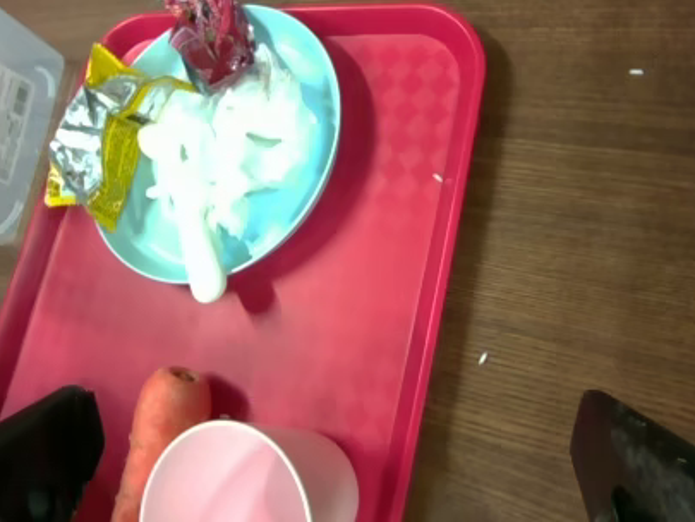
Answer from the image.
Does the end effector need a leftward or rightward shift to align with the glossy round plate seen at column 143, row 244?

I'm going with left.

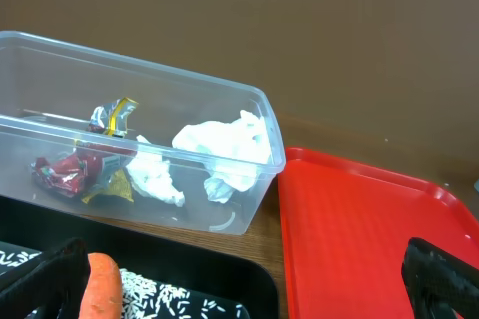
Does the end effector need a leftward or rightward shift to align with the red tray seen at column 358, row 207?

I'm going with right.

